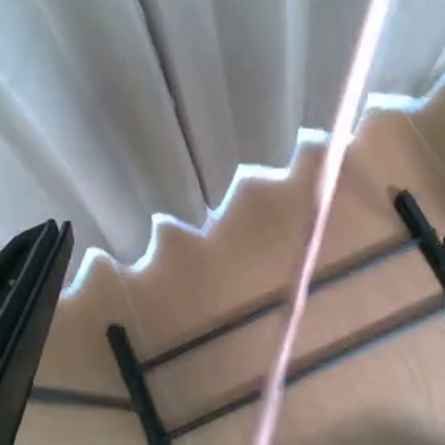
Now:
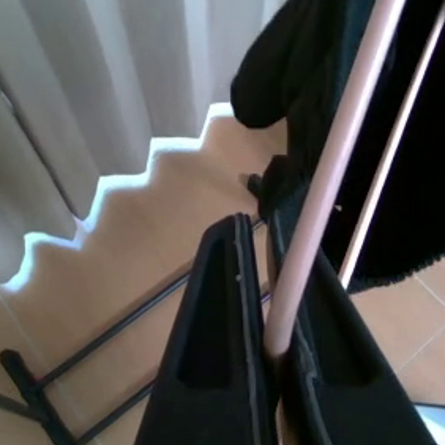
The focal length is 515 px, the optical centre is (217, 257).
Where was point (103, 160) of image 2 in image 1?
[246, 147]
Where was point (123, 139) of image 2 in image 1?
[276, 129]
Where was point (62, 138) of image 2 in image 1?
[213, 131]
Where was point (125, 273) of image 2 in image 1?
[245, 272]
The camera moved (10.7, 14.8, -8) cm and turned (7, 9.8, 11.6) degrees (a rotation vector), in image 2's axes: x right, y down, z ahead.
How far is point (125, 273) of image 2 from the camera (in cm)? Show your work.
In image 1: (245, 272)
Lens distortion: small
Corrected for the turn = (245, 272) rotated by (-7, -9.8, -11.6) degrees = (166, 338)
Parallax in y = 338 - 273 = 65 px
Pixels from centre = 338 - 257 = 81 px
Depth = (focal length * move down - pixels from centre * move ahead) / parallax = (515 * 14.8 - 81 * (-8)) / 65 = (7622 - (-648)) / 65 = 8270 / 65 = 127.2 cm
